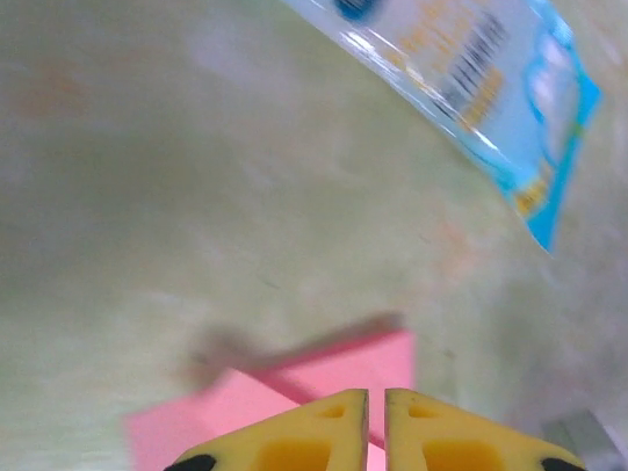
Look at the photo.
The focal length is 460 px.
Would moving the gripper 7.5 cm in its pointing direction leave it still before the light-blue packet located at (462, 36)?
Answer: Yes.
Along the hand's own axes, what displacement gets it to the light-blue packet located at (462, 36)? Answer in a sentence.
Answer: The gripper should go 2.8 cm right, 5.7 cm up and 10.4 cm forward.
